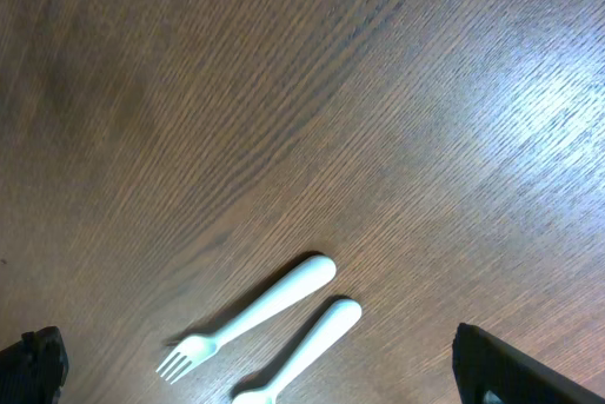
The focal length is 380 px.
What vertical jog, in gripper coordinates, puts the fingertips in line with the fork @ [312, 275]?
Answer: Move 7.0 cm down.
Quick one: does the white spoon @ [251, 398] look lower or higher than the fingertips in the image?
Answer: The white spoon @ [251, 398] is lower in the image.
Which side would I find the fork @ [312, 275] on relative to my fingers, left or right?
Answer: Should be right.
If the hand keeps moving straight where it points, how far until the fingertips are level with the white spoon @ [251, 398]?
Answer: The white spoon @ [251, 398]: 14.2 cm.
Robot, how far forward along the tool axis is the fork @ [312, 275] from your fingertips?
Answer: Looks like 13.4 cm.
